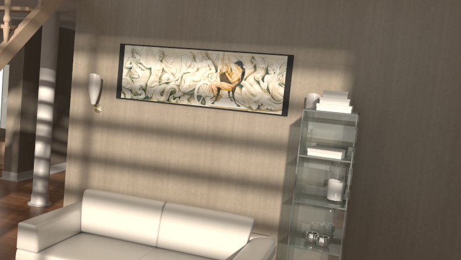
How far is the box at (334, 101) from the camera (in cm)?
379.8
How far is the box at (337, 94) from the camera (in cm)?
379.1
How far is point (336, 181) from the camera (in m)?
3.798
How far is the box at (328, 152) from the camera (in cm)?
383.2
